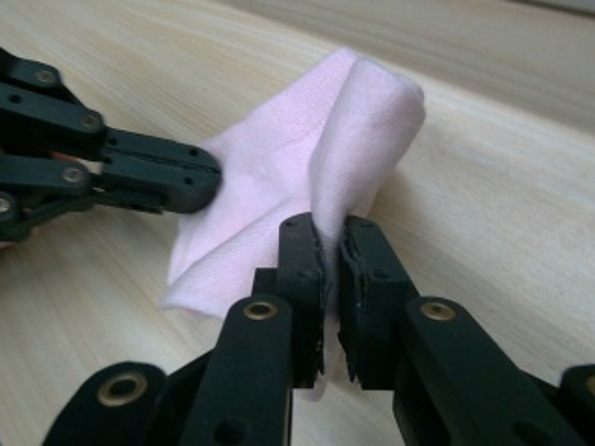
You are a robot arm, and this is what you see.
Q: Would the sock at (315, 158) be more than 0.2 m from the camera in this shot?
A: no
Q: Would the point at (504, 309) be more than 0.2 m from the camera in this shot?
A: no
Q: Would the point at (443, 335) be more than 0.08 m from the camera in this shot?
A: no
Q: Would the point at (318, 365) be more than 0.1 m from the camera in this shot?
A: no
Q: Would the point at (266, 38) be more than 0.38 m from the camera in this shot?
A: no
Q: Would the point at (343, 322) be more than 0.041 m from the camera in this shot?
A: yes
